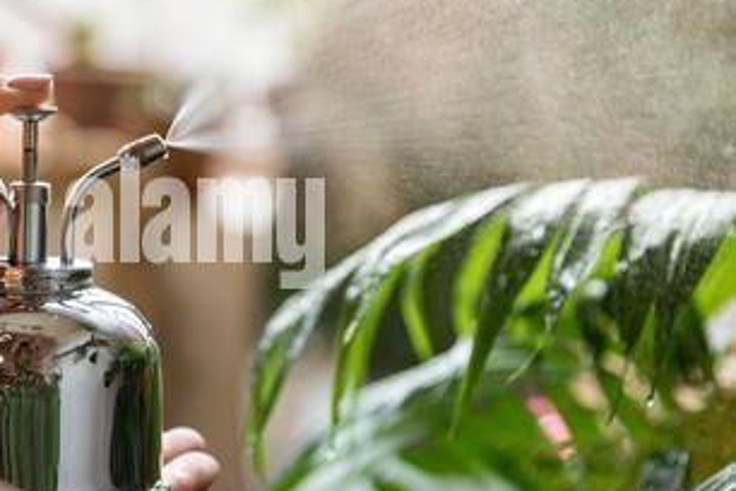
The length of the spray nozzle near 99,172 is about 5.2 cm.
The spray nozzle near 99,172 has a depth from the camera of 78.3 cm.
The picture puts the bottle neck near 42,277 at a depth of 77.0 cm.
